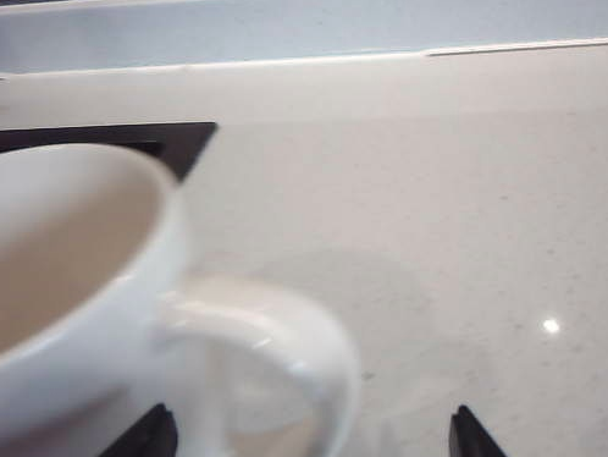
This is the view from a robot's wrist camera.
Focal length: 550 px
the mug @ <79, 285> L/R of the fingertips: Left.
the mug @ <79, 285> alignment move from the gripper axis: 7.7 cm to the left; 2.2 cm down.
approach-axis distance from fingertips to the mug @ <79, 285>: 6.4 cm.
